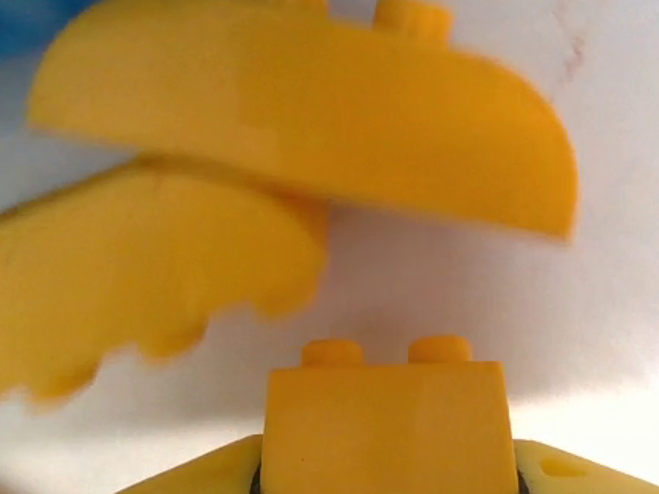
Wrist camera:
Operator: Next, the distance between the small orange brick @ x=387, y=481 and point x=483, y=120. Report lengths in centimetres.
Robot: 4.3 centimetres.
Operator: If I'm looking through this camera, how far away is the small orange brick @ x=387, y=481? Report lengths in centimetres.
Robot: 7.0 centimetres.
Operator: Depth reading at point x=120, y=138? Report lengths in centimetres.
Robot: 6.8 centimetres.
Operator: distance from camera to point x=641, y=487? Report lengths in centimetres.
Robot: 6.9 centimetres.
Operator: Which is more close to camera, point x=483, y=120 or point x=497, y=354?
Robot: Point x=483, y=120.
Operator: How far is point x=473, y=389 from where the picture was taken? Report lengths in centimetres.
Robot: 7.4 centimetres.
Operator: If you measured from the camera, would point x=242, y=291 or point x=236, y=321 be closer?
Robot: Point x=242, y=291.
